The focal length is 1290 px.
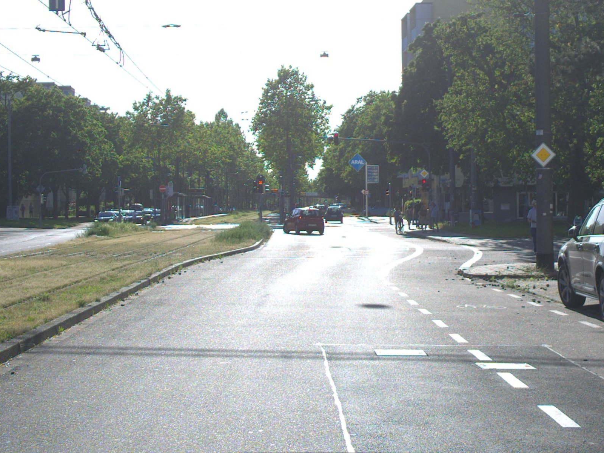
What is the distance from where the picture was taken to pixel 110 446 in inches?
321

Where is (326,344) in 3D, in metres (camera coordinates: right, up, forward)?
(0.28, -1.31, 14.45)

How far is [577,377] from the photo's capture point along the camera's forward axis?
38.2ft

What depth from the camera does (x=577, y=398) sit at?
10.3 m

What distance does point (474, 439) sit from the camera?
842 cm

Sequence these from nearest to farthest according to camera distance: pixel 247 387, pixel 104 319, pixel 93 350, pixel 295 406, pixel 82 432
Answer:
pixel 82 432 < pixel 295 406 < pixel 247 387 < pixel 93 350 < pixel 104 319

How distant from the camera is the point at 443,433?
28.4 ft

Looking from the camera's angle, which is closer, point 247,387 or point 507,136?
point 247,387

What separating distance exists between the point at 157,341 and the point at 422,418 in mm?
5973

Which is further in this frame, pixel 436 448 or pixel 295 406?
pixel 295 406

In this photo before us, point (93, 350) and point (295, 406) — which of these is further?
point (93, 350)

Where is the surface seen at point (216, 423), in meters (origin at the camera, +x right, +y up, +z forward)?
(-0.60, -1.36, 8.99)

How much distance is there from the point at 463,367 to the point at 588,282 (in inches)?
308

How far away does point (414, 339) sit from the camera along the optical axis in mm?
15062

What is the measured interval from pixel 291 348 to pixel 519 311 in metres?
6.52

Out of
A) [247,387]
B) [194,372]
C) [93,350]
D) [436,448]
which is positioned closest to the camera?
[436,448]

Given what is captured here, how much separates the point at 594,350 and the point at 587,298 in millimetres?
6439

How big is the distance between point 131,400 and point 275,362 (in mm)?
2748

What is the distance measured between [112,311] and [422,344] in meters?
5.66

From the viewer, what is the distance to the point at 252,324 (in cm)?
1662

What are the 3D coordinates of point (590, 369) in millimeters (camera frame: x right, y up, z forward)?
(2778, -1362, 12407)

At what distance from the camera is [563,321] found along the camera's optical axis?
17919 mm

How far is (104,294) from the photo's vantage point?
20.2 meters
